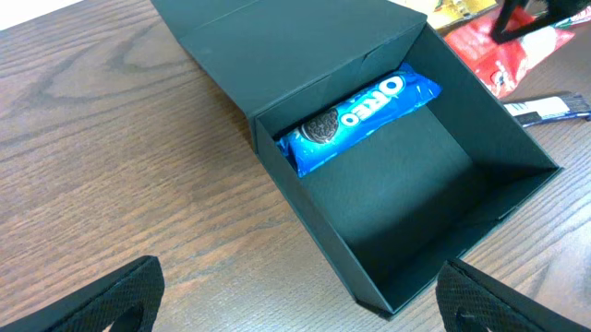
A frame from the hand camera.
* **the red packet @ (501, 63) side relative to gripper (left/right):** Right
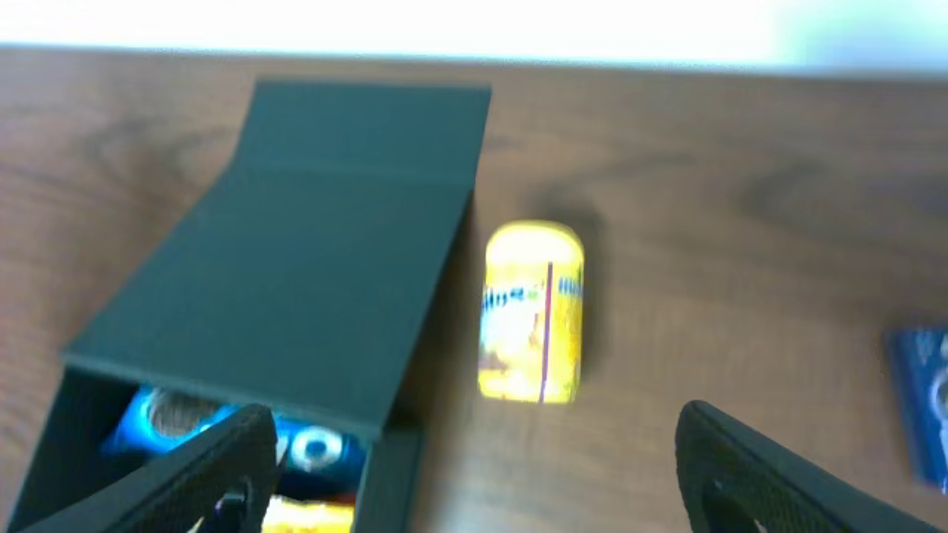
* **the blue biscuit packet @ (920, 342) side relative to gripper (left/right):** Right
